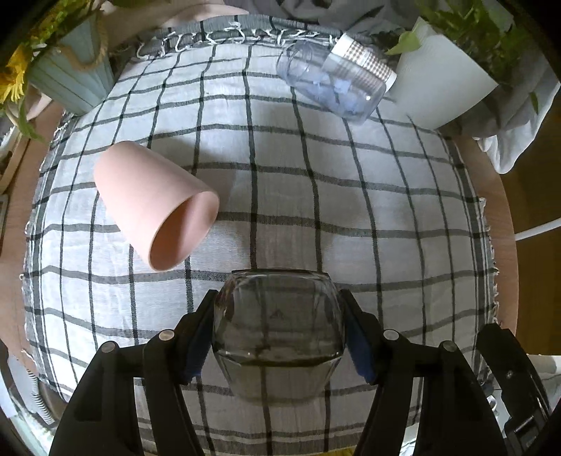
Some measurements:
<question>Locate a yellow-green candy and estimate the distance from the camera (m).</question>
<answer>I can't tell, because I don't see any yellow-green candy.</answer>
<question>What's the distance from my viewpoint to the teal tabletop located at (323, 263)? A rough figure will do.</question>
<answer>No teal tabletop in view, so I can't say.</answer>
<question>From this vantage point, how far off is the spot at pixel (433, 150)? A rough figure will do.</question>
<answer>0.24 meters</answer>
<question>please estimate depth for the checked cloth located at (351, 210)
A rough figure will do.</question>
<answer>0.20 meters</answer>
